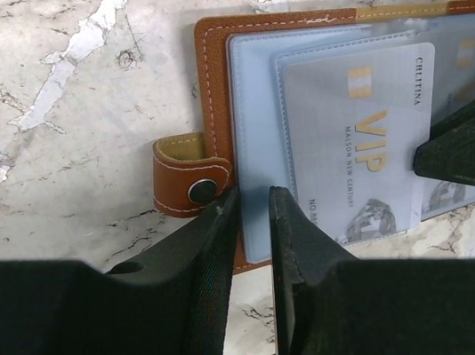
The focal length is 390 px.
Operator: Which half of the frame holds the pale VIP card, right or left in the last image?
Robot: right
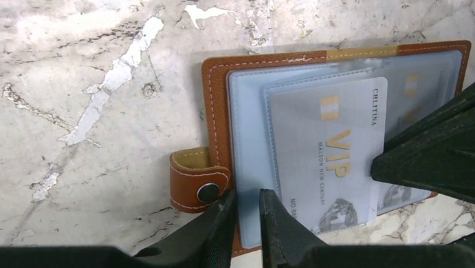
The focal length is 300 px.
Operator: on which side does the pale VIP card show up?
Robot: right
